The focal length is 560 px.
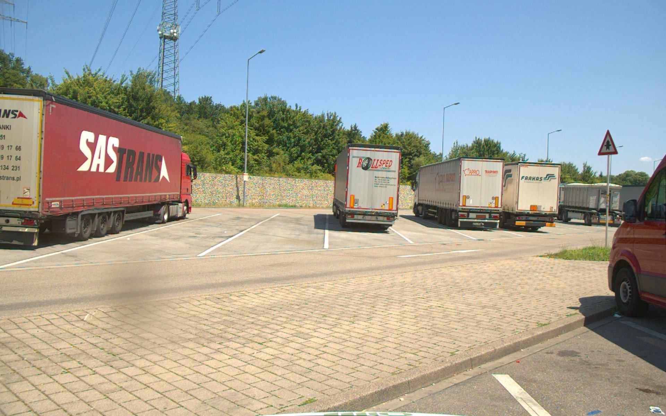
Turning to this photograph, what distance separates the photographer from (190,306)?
23.7 ft

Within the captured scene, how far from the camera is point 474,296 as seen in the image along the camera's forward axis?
8.74 m

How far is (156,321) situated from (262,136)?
5022 centimetres

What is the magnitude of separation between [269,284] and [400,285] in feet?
7.78

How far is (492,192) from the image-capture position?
32.1 meters

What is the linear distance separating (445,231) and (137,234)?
1592 cm

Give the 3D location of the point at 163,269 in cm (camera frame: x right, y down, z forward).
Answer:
(-378, 135, 1210)

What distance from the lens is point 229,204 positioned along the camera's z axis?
155 ft

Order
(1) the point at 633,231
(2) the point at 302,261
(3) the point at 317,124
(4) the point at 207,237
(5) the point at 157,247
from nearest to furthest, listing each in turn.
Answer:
(1) the point at 633,231 < (2) the point at 302,261 < (5) the point at 157,247 < (4) the point at 207,237 < (3) the point at 317,124

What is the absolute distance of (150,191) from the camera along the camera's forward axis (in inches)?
921

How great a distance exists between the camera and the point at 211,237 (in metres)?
20.8

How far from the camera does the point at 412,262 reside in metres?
14.4

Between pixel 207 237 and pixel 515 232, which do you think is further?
pixel 515 232

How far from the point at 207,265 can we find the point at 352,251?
5844mm

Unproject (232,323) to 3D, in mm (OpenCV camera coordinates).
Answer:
(-1234, 1316, 6506)

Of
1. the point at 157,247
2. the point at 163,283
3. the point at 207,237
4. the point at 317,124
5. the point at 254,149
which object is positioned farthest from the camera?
the point at 317,124

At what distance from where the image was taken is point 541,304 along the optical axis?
822 cm

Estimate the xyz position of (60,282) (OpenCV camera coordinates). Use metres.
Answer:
(-5.03, 1.34, 10.13)

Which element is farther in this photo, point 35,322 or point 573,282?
point 573,282

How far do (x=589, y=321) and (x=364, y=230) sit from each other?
20164mm

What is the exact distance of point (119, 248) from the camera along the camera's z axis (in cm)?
1622

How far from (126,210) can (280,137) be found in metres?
36.0

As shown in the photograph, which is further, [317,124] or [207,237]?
[317,124]
